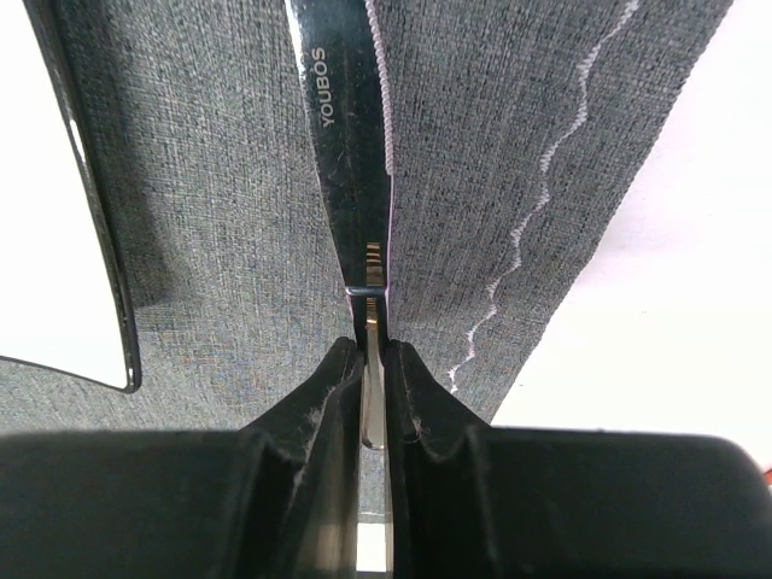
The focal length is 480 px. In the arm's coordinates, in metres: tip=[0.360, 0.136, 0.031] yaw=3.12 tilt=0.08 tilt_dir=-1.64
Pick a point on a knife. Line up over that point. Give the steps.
Knife: at (350, 157)
Spot straight below the gripper: (375, 319)
Error right in the image ≈ -0.004 m
Error up in the image ≈ 0.068 m
Image right, in the arm's axes = (cos(yaw), sin(yaw)) = (cos(3.12), sin(3.12)) = (-1.000, 0.022)
Image up, in the arm's axes = (-sin(yaw), cos(yaw)) = (-0.022, -1.000)
Move = error right · image right + error up · image up = -0.004 · (-1.000, 0.022) + 0.068 · (-0.022, -1.000) = (0.003, -0.068) m
Target = tip + move = (0.360, 0.136) + (0.003, -0.068) = (0.363, 0.068) m
Distance to move = √(0.003² + (-0.068)²) = 0.068 m
Lined up before the move (within 0.02 m)? 0.068 ≥ 0.02, so no
